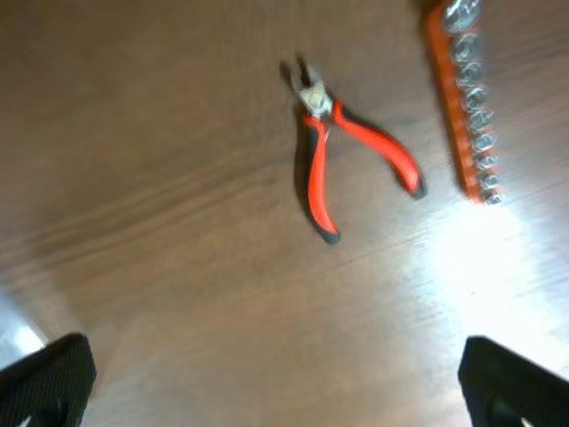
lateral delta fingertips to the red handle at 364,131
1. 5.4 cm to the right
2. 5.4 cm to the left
1. 5.4 cm to the right

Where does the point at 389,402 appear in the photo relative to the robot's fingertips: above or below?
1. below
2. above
1. below

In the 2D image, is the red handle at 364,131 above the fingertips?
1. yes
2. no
1. yes

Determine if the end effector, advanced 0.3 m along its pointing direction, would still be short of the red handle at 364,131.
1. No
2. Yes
1. No

